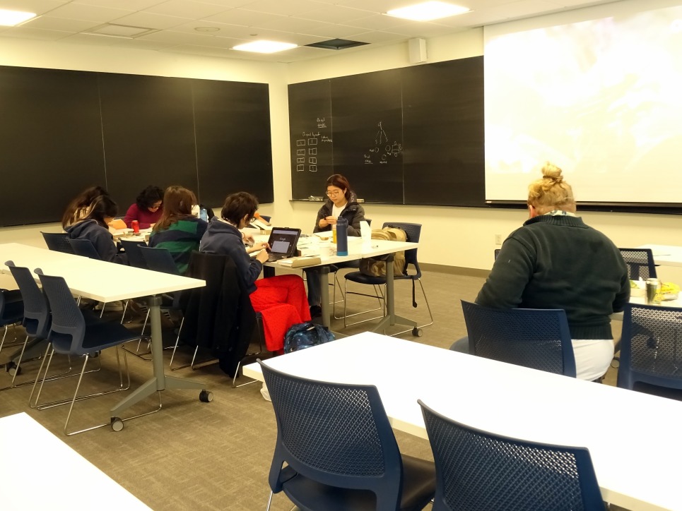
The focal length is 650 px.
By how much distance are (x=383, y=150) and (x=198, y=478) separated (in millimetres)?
5934

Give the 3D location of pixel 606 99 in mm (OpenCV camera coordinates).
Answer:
(2541, -1490, 6188)

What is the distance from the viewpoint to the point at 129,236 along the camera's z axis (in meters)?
6.15

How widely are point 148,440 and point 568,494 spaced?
2.68 metres

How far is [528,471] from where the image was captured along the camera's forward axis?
1317 millimetres

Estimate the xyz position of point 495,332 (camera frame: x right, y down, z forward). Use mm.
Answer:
(607, 304, 2539)

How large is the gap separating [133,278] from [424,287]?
13.3ft

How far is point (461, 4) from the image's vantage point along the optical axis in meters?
6.09

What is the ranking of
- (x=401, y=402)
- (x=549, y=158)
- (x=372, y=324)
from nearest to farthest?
1. (x=401, y=402)
2. (x=372, y=324)
3. (x=549, y=158)

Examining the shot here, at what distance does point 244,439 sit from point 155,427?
1.87 feet

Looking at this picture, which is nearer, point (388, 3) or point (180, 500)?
point (180, 500)

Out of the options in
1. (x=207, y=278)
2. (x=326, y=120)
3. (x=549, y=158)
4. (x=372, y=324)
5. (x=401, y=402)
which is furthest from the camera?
(x=326, y=120)

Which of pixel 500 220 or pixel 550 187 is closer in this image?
pixel 550 187

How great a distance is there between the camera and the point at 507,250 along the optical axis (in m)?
2.59

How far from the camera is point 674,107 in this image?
18.8 feet

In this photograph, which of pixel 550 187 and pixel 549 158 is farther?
pixel 549 158

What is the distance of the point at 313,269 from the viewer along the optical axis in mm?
5266

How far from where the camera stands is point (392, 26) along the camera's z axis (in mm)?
6977

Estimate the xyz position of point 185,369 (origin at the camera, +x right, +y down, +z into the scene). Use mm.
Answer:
(-1107, 812, 4605)

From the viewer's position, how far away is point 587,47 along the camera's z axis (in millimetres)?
6254

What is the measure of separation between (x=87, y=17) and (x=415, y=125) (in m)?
3.80

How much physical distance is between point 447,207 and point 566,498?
6679 millimetres

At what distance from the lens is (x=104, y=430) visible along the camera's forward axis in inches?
142
